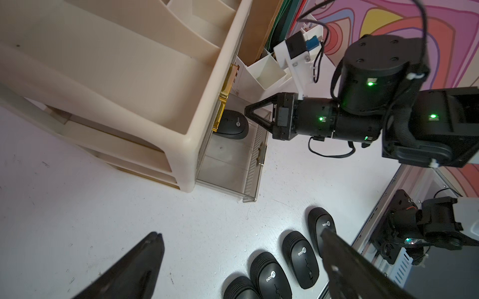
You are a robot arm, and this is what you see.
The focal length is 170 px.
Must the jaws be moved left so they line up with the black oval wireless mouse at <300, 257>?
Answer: Nope.
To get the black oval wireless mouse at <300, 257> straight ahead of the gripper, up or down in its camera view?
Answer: down
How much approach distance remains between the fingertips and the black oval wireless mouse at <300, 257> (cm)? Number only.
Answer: 14.3
